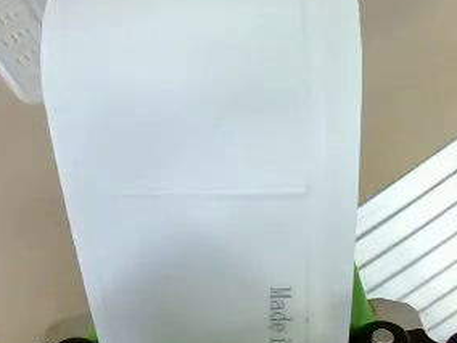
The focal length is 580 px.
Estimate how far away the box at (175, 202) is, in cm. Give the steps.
Real size ≈ 4.6 cm
Endpoints: (65, 202), (358, 202)
Size in pixels = 358 - 65 = 293 px
Depth = focal length · real size / size in pixels = 580 · 4.6 / 293 = 9.1 cm
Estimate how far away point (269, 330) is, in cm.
9.6
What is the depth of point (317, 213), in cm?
8.7
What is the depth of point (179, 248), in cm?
9.3
